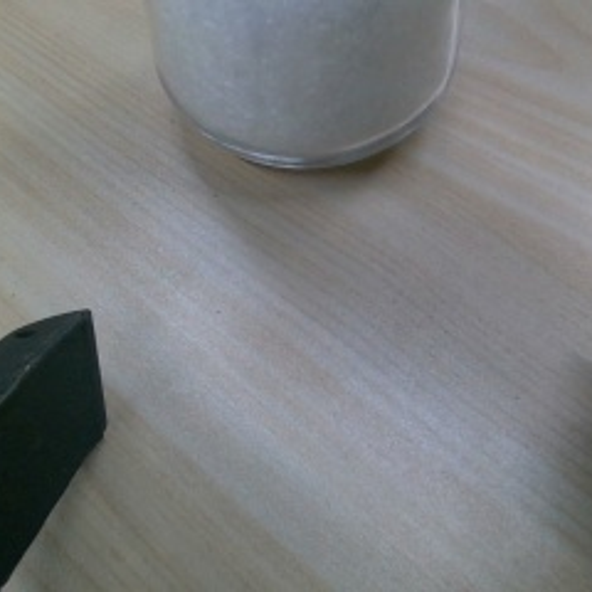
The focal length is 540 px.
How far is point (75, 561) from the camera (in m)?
0.112
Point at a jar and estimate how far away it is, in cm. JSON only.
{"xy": [304, 80], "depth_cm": 12.7}
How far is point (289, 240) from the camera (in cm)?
15.0
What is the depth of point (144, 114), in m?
0.171
